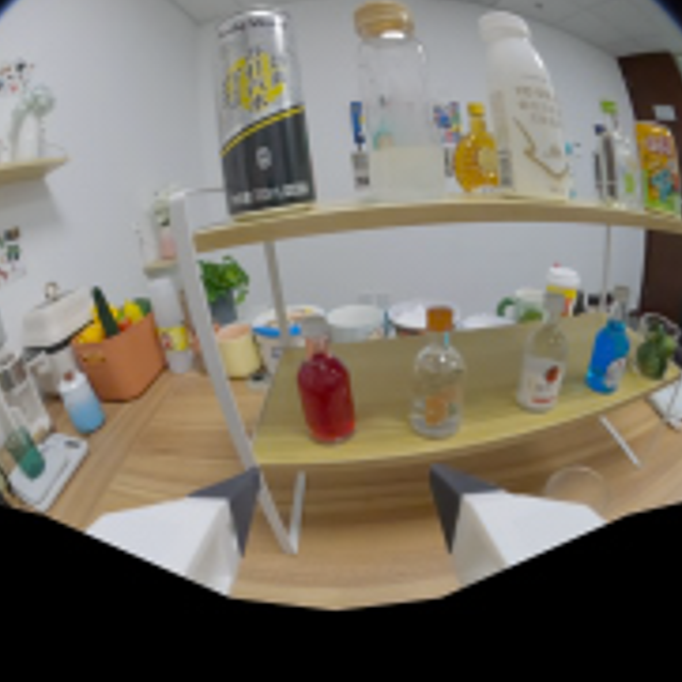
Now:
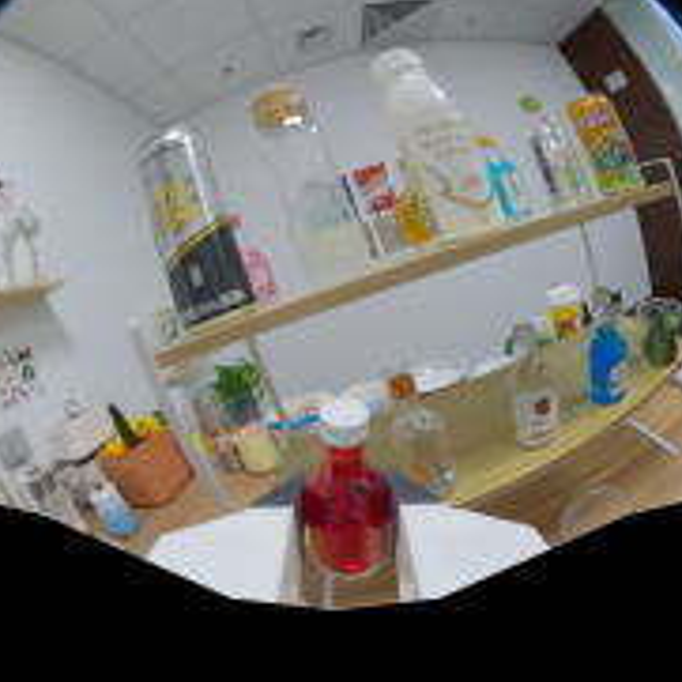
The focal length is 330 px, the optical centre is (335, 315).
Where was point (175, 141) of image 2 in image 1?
[266, 18]
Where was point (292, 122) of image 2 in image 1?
[392, 36]
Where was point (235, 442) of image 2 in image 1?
[219, 341]
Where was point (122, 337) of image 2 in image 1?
[114, 220]
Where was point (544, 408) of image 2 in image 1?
[552, 377]
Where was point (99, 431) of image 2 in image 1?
[77, 316]
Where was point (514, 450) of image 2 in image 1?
[512, 407]
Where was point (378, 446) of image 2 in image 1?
[379, 373]
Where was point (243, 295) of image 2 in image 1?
[306, 190]
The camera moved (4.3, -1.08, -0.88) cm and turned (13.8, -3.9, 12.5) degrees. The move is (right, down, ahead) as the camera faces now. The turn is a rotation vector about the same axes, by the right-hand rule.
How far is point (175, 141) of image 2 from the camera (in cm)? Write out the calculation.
In image 1: (266, 18)
Lens distortion: too large to triangulate
Depth ≈ 17.9 cm
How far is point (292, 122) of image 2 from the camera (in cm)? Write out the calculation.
In image 1: (392, 36)
Lens distortion: too large to triangulate
Depth ≈ 18.6 cm
